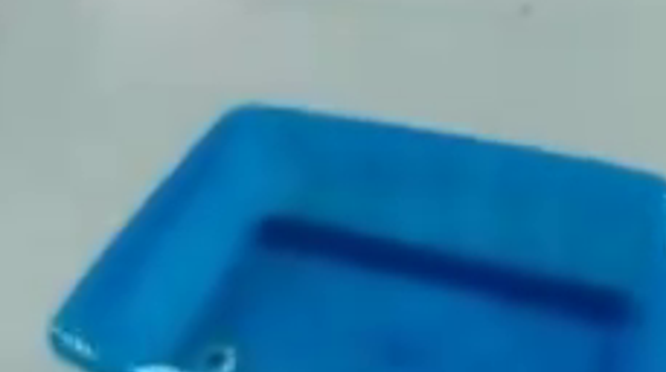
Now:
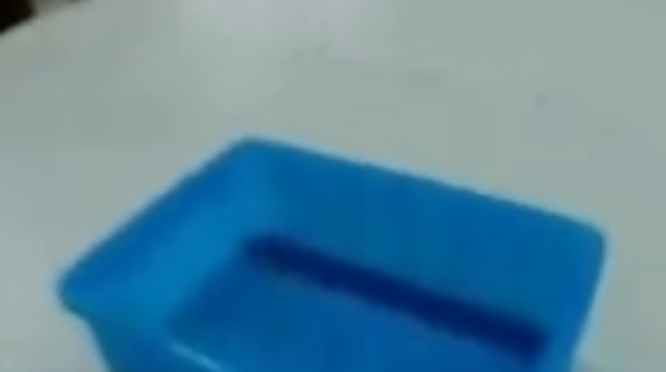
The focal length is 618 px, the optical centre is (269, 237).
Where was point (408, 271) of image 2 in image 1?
[449, 241]
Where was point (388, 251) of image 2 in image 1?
[424, 221]
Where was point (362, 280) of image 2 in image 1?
[396, 256]
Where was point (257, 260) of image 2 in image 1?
[270, 245]
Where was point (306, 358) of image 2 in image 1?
[356, 361]
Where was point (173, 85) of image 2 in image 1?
[117, 50]
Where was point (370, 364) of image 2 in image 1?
[430, 357]
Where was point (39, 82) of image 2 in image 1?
out of view
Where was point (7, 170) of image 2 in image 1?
out of view
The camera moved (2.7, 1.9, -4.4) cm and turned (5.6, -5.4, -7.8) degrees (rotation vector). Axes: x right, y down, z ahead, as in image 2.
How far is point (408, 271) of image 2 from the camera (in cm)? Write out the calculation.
In image 1: (449, 241)
Lens distortion: small
Without the rotation = (449, 241) rotated by (-5.6, 5.4, 7.8) degrees = (509, 332)
Shift in x = 509 - 408 = 101 px
Pixels from centre = 509 - 269 = 240 px
Depth = (focal length * move right - pixels from centre * move ahead) / shift = (618 * 2.7 - 240 * (-4.4)) / 101 = (1668.6 - (-1056)) / 101 = 2724.6 / 101 = 27.0 cm
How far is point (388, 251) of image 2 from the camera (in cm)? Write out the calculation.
In image 1: (424, 221)
Lens distortion: small
Without the rotation = (424, 221) rotated by (-5.6, 5.4, 7.8) degrees = (485, 308)
Shift in x = 485 - 388 = 97 px
Pixels from centre = 485 - 269 = 216 px
Depth = (focal length * move right - pixels from centre * move ahead) / shift = (618 * 2.7 - 216 * (-4.4)) / 97 = (1668.6 - (-950.4)) / 97 = 2619 / 97 = 27.0 cm
